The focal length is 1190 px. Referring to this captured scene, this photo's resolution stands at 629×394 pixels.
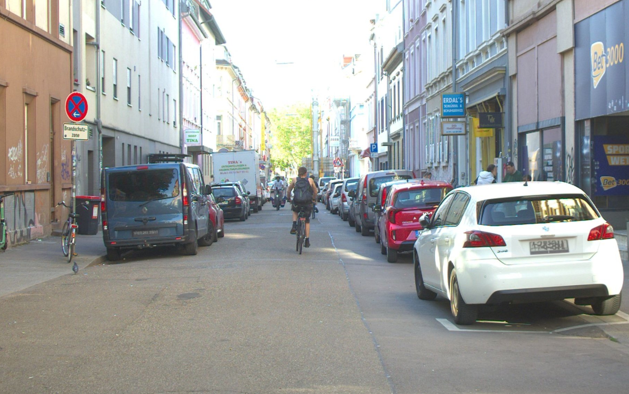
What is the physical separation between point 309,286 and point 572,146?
977 centimetres

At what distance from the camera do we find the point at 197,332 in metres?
11.7

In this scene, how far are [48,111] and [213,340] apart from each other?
62.6 feet

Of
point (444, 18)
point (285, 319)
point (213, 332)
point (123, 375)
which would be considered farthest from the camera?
point (444, 18)

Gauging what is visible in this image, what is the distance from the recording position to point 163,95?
5291cm

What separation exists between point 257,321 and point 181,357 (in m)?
2.47

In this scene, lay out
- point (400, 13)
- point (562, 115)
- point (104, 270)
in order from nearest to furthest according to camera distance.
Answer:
1. point (104, 270)
2. point (562, 115)
3. point (400, 13)

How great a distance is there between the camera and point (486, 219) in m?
12.5

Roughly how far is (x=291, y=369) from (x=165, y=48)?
147 ft

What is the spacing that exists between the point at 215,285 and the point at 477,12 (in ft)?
77.3

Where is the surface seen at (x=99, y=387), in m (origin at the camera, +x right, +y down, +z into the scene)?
(-1.57, 1.38, 8.72)

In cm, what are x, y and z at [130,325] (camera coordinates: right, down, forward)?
(-192, 133, 1241)

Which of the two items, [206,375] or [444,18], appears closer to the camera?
[206,375]

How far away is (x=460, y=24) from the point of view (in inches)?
1672

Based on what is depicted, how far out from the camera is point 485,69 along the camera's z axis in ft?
119

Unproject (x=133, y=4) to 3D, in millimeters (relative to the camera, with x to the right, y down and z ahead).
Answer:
(-6620, -6981, 43612)

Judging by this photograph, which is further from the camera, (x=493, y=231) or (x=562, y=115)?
(x=562, y=115)

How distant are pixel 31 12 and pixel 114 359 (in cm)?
1868

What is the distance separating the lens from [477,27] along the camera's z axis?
126ft

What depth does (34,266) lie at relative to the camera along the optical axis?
21.2 meters

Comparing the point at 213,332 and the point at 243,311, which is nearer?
the point at 213,332

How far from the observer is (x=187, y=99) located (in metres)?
63.5

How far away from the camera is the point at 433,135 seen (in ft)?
172
